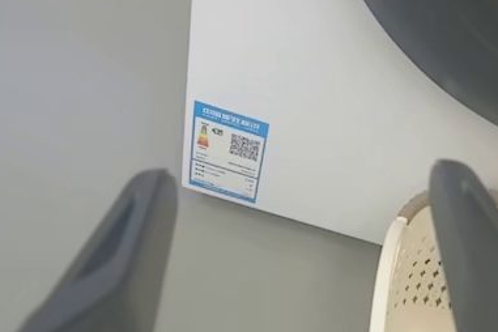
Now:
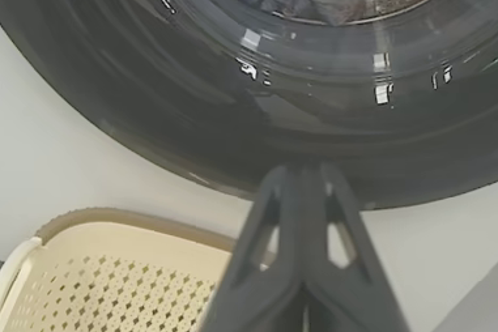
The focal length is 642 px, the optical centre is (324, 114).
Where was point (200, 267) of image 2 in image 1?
out of view
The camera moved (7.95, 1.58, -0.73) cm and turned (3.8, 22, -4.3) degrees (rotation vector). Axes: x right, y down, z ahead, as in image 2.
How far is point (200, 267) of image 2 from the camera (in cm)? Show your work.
Same point in image 1: out of view, so can't triangulate
Depth ≈ 56.9 cm
